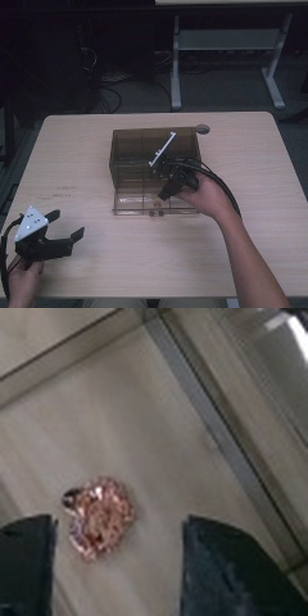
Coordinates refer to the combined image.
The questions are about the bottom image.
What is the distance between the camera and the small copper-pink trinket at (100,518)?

15.9 cm

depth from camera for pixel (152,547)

16.2 cm

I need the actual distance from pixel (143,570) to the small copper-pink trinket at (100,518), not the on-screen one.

1.7 cm

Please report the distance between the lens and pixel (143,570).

16.1 cm

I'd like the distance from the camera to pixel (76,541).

15.9 cm

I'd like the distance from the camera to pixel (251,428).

16.9 cm

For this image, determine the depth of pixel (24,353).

16.9 cm

